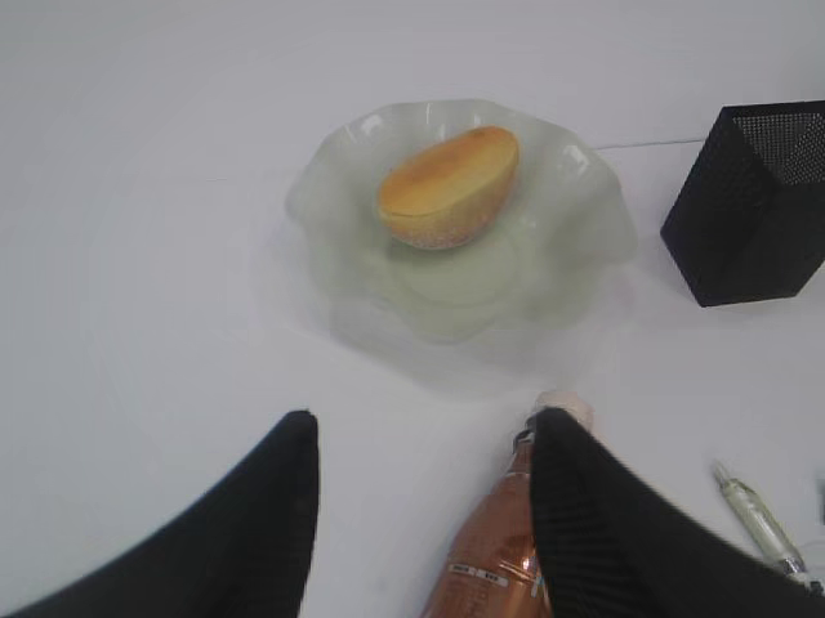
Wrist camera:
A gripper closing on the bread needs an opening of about 0.066 m.
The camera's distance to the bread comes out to 0.398 m.
